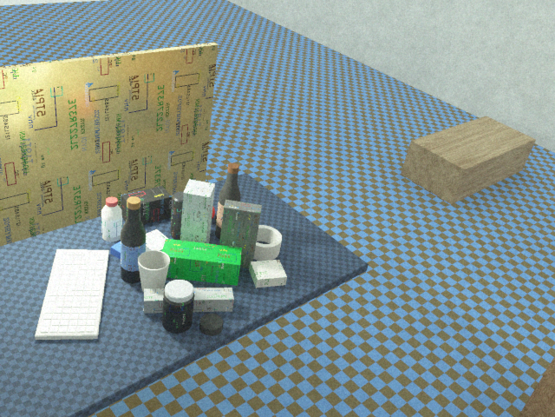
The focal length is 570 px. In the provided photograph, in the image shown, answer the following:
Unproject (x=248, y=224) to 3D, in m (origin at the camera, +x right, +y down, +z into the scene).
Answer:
(-0.075, 0.041, 1.457)

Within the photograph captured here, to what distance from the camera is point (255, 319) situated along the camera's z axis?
138.3 cm

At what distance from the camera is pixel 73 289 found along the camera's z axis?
1.350 meters

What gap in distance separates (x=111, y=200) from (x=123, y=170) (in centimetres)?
43.0

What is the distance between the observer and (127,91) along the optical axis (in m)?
1.762

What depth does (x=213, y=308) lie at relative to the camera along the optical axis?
1.377m

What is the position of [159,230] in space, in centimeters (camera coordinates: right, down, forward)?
(-33.6, 6.3, 161.9)

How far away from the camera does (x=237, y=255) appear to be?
146.4 cm

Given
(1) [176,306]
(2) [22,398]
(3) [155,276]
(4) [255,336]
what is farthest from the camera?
(4) [255,336]

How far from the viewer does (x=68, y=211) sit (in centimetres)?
184.5

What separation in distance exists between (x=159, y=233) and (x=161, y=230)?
0.188 feet

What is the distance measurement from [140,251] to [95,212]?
618 mm

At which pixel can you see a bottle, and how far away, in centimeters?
[132,241], 135.1 centimeters

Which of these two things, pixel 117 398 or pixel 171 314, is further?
pixel 171 314

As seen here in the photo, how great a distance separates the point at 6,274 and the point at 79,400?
17.12 inches

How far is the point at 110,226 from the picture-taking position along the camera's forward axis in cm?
151.6

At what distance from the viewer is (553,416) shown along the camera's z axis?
1.631 meters

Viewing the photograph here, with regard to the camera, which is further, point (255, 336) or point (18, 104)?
point (255, 336)

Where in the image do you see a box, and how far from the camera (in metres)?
[267,273], 1.488 metres
